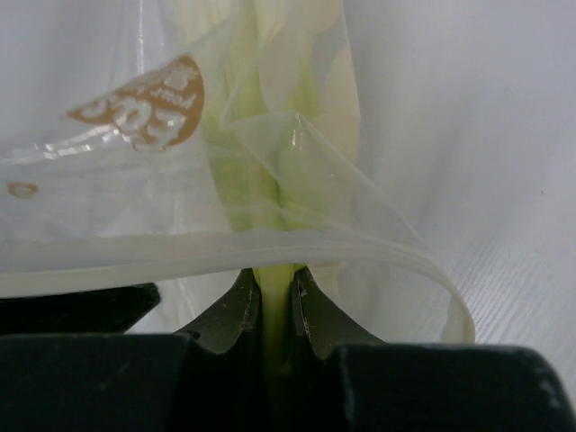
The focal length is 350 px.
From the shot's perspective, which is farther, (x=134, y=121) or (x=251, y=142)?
(x=134, y=121)

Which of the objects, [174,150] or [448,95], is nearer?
[448,95]

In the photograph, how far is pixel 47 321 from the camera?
0.382ft

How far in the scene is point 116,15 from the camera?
0.796 ft

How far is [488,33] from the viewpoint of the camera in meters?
0.18

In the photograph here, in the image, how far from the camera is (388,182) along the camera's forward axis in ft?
0.64

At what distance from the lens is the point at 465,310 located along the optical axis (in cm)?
18.2

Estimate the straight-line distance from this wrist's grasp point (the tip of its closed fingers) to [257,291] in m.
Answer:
0.04

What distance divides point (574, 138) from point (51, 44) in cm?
33.9

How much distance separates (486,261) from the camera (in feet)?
0.59

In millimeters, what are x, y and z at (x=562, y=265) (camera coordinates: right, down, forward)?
(135, 23, 172)

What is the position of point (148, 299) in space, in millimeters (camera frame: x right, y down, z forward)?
(-55, 32, 140)

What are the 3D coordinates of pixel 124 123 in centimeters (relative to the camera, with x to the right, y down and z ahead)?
(-10.5, -6.1, 22.6)

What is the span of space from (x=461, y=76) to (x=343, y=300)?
0.14 m

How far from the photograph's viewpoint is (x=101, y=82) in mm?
245

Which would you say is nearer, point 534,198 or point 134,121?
point 534,198

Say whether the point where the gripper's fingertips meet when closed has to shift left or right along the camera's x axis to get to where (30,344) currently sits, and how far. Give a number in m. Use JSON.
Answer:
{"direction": "left", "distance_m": 0.021}

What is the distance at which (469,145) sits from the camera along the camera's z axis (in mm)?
183

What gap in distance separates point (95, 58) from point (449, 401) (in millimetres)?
294

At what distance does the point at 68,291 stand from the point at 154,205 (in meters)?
0.11

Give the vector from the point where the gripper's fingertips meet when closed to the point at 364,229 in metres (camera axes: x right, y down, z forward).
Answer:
(0.045, -0.015, 0.041)

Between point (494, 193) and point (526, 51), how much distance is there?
7.3cm

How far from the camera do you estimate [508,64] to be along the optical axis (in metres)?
0.18

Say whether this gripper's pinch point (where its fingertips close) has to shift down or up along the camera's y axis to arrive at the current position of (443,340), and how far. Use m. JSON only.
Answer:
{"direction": "down", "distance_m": 0.044}

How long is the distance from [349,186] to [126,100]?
156 millimetres
